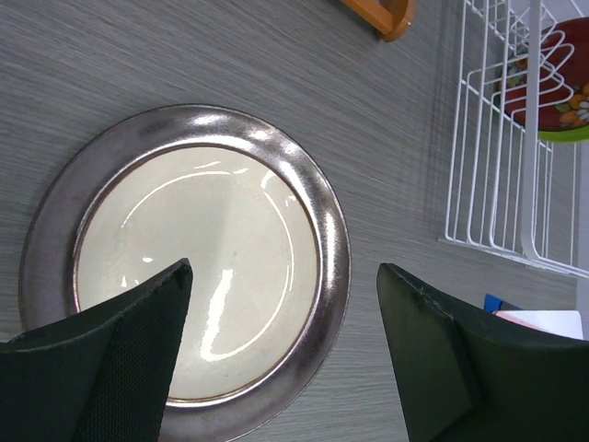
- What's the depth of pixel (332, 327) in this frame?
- 28.9 centimeters
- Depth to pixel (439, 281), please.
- 42.5 centimeters
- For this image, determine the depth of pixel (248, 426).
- 24.8 centimeters
